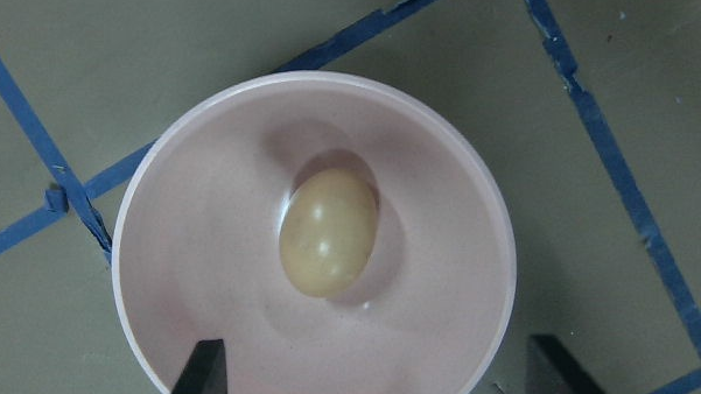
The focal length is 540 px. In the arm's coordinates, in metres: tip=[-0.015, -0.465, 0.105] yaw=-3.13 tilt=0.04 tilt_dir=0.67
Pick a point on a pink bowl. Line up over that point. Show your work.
Pink bowl: pixel (372, 361)
Going straight down, the gripper lands at: (365, 276)
Offset right in the image ≈ 0.004 m
Offset up in the image ≈ -0.041 m
Image right, in the arm's axes = (cos(yaw), sin(yaw)) = (cos(-3.13), sin(-3.13)) = (-1.000, -0.012)
Image up, in the arm's axes = (-sin(yaw), cos(yaw)) = (0.012, -1.000)
Move = offset right × image right + offset up × image up = 0.004 × (-1.000, -0.012) + (-0.041) × (0.012, -1.000) = (-0.004, 0.041) m
New position = tip + move = (-0.015, -0.465) + (-0.004, 0.041) = (-0.019, -0.424) m
Length of the move = √((-0.004)² + 0.041²) = 0.041 m
Lined up already (within 0.02 m)? 0.041 ≥ 0.02, so no
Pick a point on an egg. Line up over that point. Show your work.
Egg: pixel (329, 227)
Going straight down, the gripper lands at: (365, 276)
Offset right in the image ≈ -0.015 m
Offset up in the image ≈ 0.022 m
Image right, in the arm's axes = (cos(yaw), sin(yaw)) = (cos(-3.13), sin(-3.13)) = (-1.000, -0.012)
Image up, in the arm's axes = (-sin(yaw), cos(yaw)) = (0.012, -1.000)
Move = offset right × image right + offset up × image up = -0.015 × (-1.000, -0.012) + 0.022 × (0.012, -1.000) = (0.015, -0.022) m
New position = tip + move = (-0.015, -0.465) + (0.015, -0.022) = (0.000, -0.487) m
Length of the move = √(0.015² + (-0.022)²) = 0.027 m
Lined up already (within 0.02 m)? 0.027 ≥ 0.02, so no
